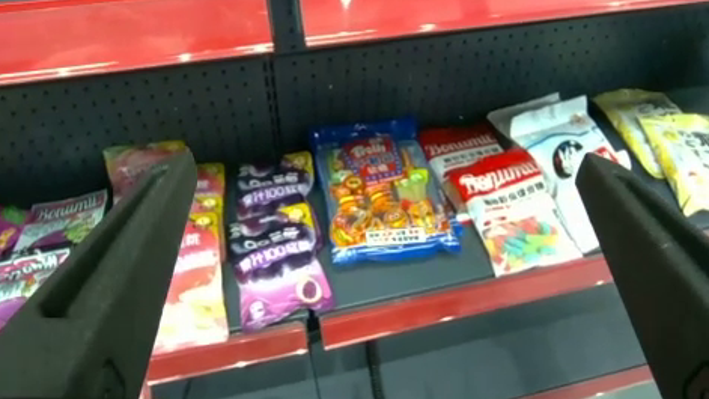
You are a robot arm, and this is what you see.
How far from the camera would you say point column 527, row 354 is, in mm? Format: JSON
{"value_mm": 1015}

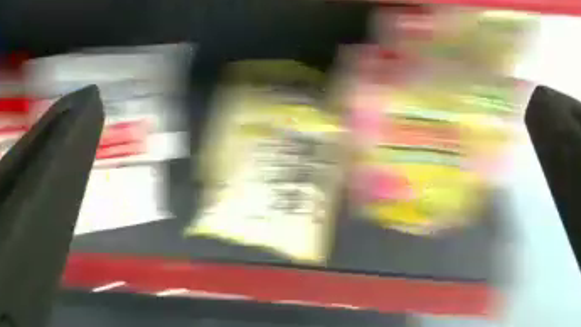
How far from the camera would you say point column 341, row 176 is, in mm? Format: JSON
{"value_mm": 669}

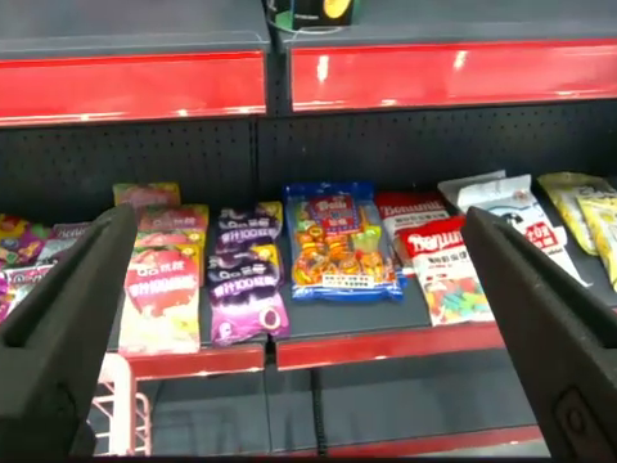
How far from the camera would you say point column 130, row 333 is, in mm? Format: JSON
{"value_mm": 574}

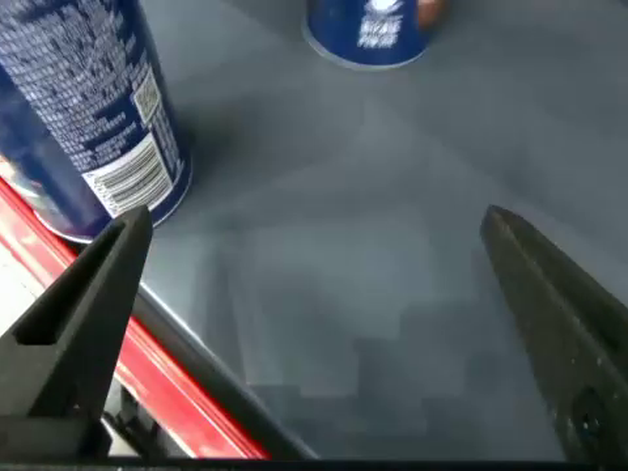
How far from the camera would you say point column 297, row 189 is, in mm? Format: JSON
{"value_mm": 185}

